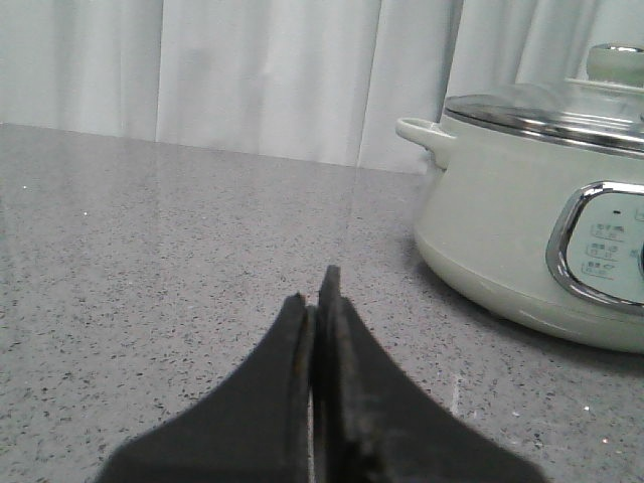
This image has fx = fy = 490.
Q: Estimate depth: the pale knob. Report lengths in cm. If something is missing from the image, reply "none".
A: ~35.0 centimeters
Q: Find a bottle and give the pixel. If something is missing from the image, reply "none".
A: none
Q: How do point (116, 218) and point (195, 90) compare, which is closer to the camera?
A: point (116, 218)
Q: Which is more close to camera, point (386, 370) or point (582, 268)?
A: point (386, 370)
